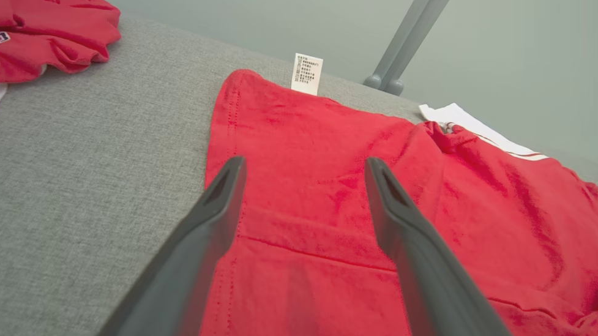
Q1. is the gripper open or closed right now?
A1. The gripper is open, with a wide gap between its two fingers.

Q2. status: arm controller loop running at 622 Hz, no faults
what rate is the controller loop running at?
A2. 622 Hz

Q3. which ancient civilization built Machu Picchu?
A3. Machu Picchu was built by the Inca.

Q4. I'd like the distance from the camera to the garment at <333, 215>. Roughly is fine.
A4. 18 cm

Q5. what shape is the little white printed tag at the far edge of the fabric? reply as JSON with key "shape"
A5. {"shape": "rectangular"}

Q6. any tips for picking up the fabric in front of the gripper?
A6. Pinch an edge or fold, lift slowly

